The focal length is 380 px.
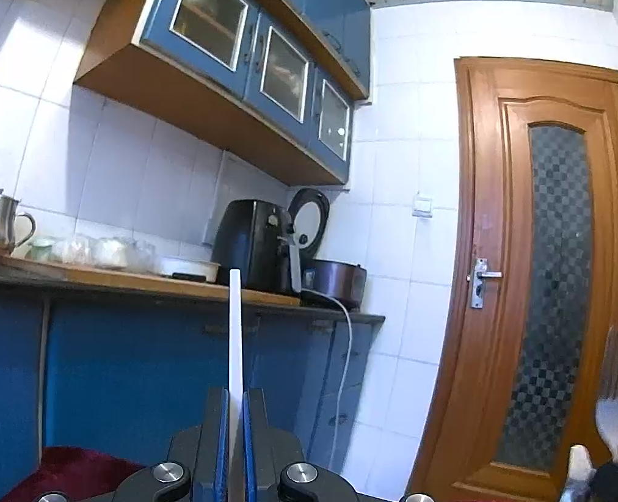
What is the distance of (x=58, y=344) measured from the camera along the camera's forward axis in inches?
15.75

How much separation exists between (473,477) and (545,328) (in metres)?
0.597

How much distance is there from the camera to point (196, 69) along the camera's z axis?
84.0 cm

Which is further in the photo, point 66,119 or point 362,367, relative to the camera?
point 362,367

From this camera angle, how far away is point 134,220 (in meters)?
1.053

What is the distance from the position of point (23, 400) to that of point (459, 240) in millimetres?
1390

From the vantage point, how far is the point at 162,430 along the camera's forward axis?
1.838 ft

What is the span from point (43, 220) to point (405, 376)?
1.332 m

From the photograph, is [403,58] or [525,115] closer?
[525,115]

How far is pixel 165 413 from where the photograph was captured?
1.863 feet

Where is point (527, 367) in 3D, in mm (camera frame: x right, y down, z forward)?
(807, 377, 1152)

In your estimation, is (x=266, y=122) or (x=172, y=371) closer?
(x=172, y=371)

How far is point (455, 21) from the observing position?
1504mm

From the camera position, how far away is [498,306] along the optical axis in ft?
4.063

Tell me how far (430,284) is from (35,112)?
4.654 feet

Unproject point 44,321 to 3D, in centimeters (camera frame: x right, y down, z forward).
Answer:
(-33.2, 8.2, 38.5)

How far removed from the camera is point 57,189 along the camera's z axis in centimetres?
82.3

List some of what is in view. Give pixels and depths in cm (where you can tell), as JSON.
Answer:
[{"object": "fork", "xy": [614, 407]}, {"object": "blue kitchen counter", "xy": [126, 371], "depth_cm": 49.7}, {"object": "pale chopstick", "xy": [234, 334]}]
